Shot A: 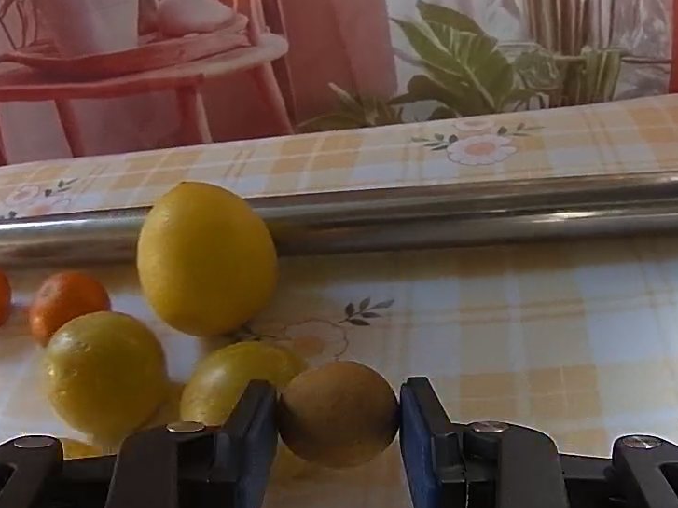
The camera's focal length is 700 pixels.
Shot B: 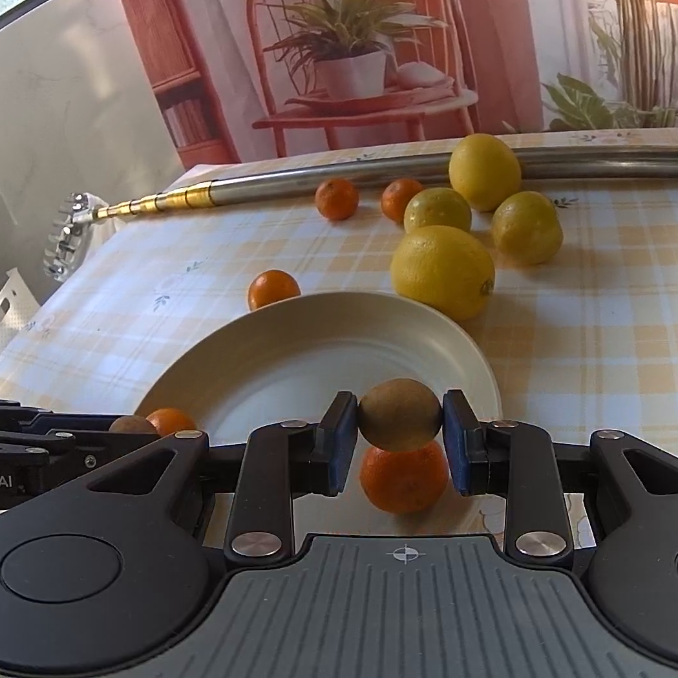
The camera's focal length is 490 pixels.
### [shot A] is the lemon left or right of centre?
left

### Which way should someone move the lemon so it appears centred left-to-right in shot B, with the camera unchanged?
left

